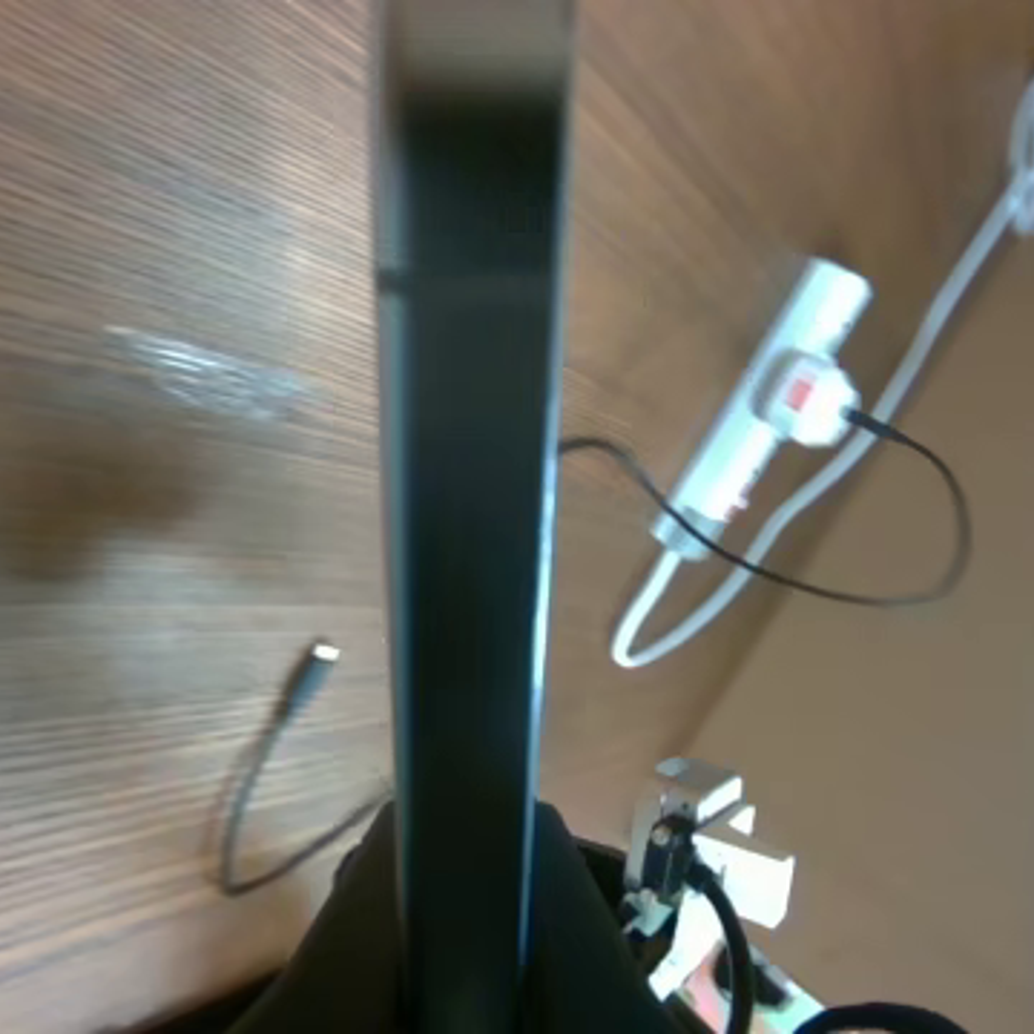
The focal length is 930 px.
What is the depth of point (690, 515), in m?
0.606
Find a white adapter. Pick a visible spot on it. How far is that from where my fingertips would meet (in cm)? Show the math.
Where the fingertips would meet: at (463, 848), depth ≈ 9.5 cm
White adapter: at (788, 377), depth ≈ 56.4 cm
Ahead = object depth - fingertip depth = 56.4 - 9.5 = 46.9 cm
Right of the fingertips ≈ 19.2 cm
Down from the fingertips ≈ -12.0 cm
Distance = √(ahead² + right² + down²) = √(46.9² + 19.2² + (-12.0)²) = 52.1 cm
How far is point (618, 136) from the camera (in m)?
0.371
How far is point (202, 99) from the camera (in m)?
0.240
